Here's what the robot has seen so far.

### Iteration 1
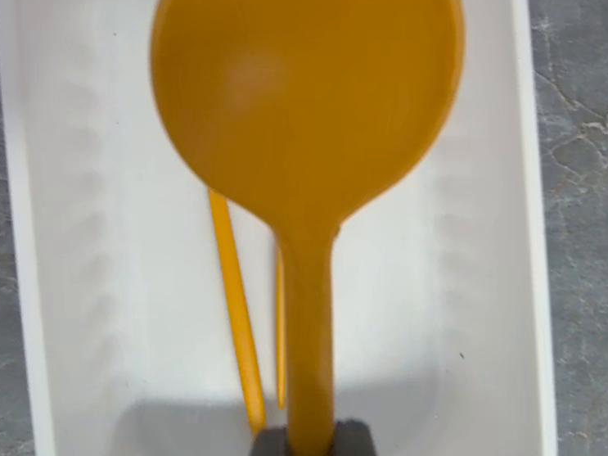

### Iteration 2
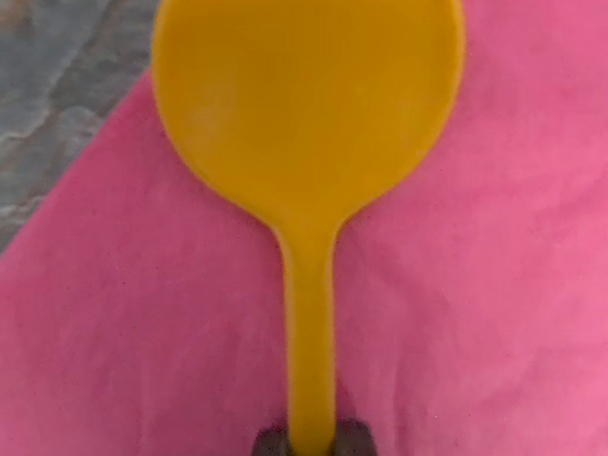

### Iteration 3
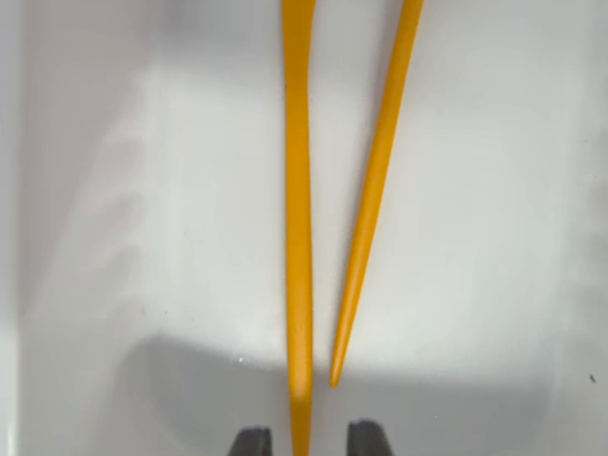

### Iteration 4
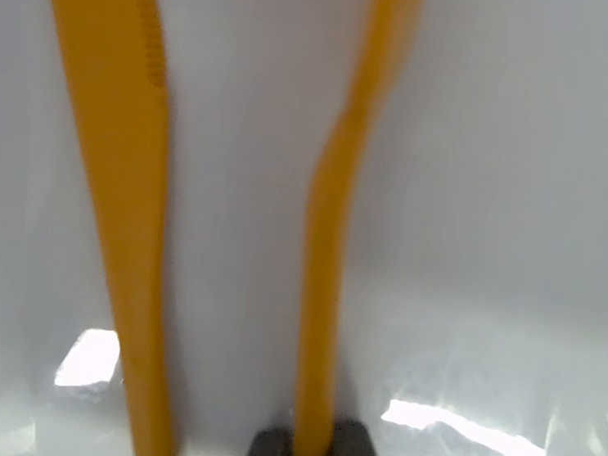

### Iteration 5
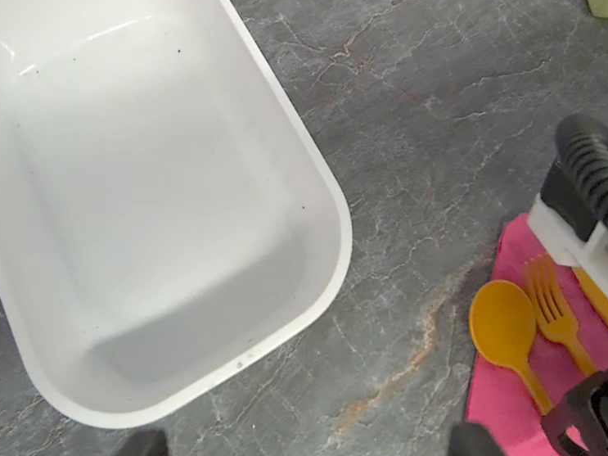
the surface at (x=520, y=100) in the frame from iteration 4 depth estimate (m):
0.08
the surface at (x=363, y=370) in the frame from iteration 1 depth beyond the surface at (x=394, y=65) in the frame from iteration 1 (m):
0.18
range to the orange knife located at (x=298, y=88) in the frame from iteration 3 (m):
0.16
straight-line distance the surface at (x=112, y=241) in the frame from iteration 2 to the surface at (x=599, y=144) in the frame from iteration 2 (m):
0.08
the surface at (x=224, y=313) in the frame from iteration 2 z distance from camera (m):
0.09
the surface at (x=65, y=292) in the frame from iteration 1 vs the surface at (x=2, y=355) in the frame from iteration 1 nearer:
surface at (x=65, y=292) in the frame from iteration 1
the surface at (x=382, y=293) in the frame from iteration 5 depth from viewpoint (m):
0.34
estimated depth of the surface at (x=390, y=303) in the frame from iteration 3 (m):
0.18
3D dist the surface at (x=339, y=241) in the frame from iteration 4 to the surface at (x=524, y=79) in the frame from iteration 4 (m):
0.03
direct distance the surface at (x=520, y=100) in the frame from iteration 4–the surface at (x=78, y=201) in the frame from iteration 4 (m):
0.07
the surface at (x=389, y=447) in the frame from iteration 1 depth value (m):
0.25
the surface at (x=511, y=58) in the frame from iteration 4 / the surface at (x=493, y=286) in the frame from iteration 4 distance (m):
0.03
